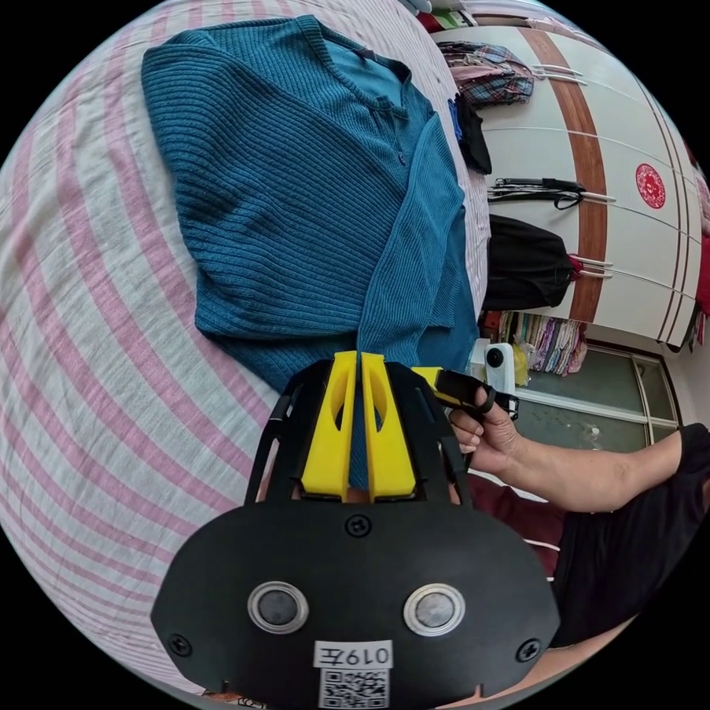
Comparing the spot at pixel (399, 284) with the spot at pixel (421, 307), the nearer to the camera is the spot at pixel (399, 284).
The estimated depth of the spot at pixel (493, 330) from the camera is 2039 mm.
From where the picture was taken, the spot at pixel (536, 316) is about 1638 mm away.
